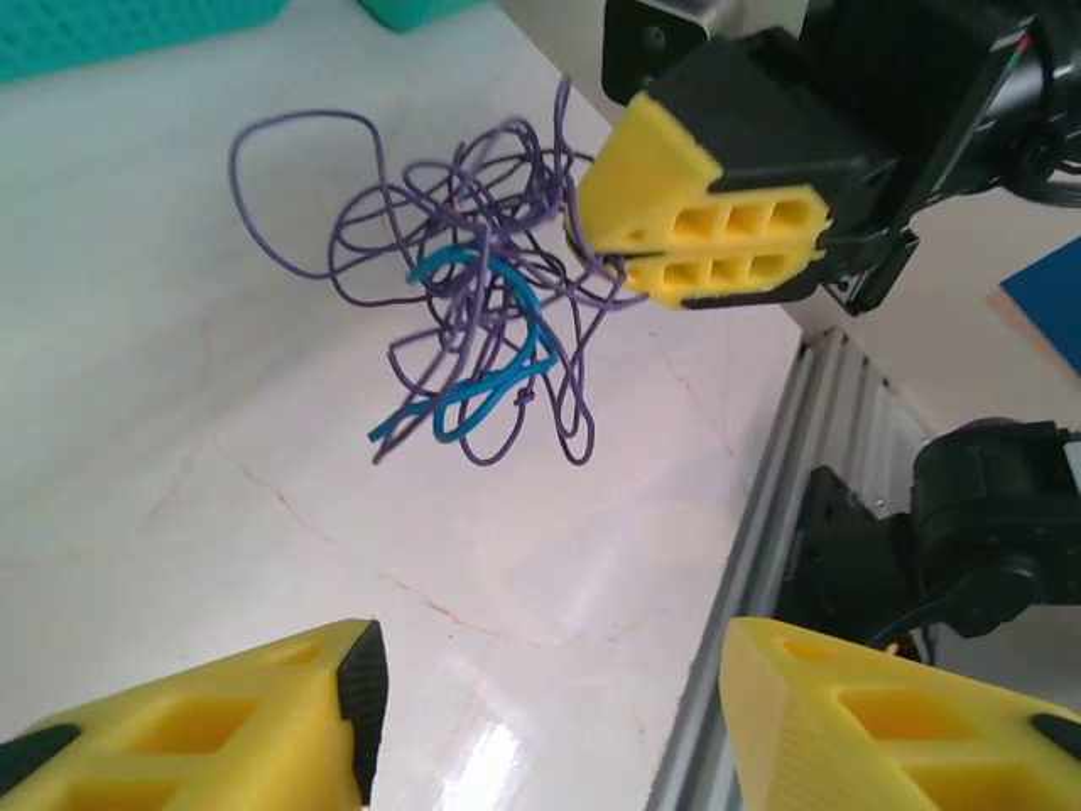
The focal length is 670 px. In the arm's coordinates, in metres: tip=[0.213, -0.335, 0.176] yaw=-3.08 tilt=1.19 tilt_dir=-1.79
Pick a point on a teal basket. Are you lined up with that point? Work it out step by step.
Teal basket: at (46, 34)
Spot straight below the gripper: (253, 788)
Gap right in the picture ≈ -0.145 m
Gap up in the picture ≈ 0.230 m
Picture right, in the arm's axes = (cos(yaw), sin(yaw)) = (cos(-3.08), sin(-3.08)) = (-0.998, -0.062)
Picture up, in the arm's axes = (-sin(yaw), cos(yaw)) = (0.062, -0.998)
Move = gap right × picture right + gap up × picture up = -0.145 × (-0.998, -0.062) + 0.230 × (0.062, -0.998) = (0.159, -0.221) m
Goal = tip + move = (0.213, -0.335) + (0.159, -0.221) = (0.372, -0.556) m
Distance to move = √(0.159² + (-0.221)²) = 0.272 m
Lined up (within 0.02 m)? 0.272 ≥ 0.02, so no
